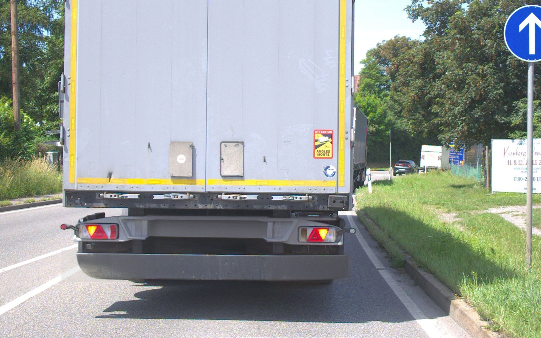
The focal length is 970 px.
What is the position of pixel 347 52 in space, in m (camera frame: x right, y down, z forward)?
(0.65, -0.93, 8.00)

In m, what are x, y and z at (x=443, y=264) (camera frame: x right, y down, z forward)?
(2.01, 1.13, 11.15)

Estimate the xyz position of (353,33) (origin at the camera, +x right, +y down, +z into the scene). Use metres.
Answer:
(0.73, -1.13, 8.34)

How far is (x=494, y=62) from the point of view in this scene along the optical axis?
36225 millimetres

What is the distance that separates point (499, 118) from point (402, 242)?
20837mm

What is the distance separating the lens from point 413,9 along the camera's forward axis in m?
44.8

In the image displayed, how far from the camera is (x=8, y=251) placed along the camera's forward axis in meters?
14.5

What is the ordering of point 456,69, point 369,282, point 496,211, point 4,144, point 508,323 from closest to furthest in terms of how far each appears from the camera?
point 508,323, point 369,282, point 496,211, point 4,144, point 456,69

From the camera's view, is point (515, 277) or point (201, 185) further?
point (515, 277)

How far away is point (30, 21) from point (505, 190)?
19862 millimetres

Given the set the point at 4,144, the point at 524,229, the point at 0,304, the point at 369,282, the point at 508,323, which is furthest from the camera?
the point at 4,144

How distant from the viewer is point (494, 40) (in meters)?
37.0

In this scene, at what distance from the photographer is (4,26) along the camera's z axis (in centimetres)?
3984

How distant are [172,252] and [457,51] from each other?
35202 millimetres

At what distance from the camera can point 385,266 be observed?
43.4 ft

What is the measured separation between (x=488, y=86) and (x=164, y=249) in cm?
2719

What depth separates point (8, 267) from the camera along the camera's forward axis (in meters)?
12.5

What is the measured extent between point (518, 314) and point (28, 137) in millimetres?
27657

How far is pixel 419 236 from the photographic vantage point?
15.7 m

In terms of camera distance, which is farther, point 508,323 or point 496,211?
point 496,211

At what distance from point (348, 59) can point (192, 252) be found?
7.93 ft

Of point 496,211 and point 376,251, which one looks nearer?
point 376,251

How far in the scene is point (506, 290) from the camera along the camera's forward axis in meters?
8.84
